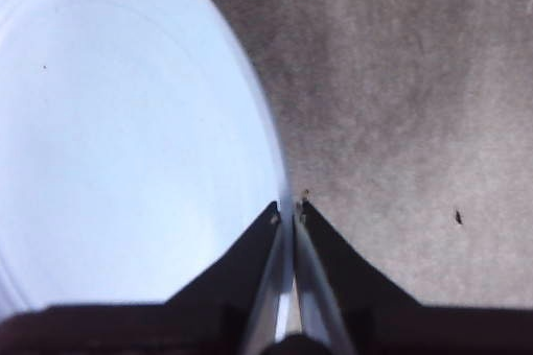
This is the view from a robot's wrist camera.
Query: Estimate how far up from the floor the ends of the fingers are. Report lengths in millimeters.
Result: The tips are 95 millimeters up.
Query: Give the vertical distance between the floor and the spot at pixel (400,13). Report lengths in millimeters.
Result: Its height is 0 millimeters.
